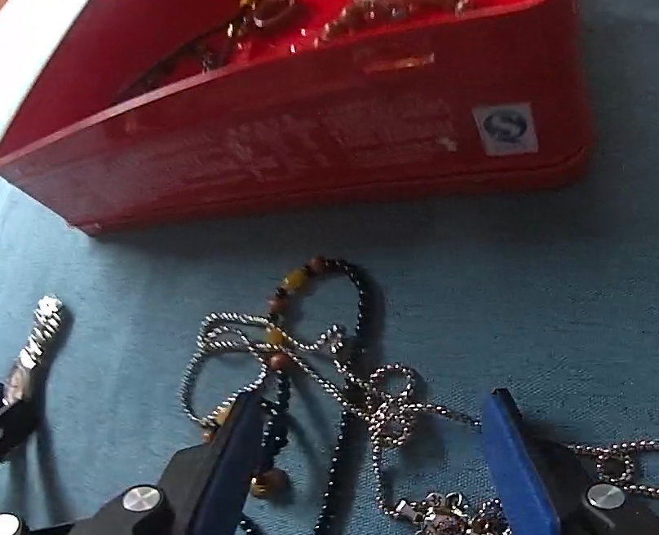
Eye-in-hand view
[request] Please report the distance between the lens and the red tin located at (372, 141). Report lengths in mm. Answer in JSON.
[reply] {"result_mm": 137}
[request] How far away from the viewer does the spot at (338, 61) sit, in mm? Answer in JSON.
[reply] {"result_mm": 112}
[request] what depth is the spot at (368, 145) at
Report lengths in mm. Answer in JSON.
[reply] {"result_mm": 139}
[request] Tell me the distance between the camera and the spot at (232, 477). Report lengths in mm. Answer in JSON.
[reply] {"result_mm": 93}
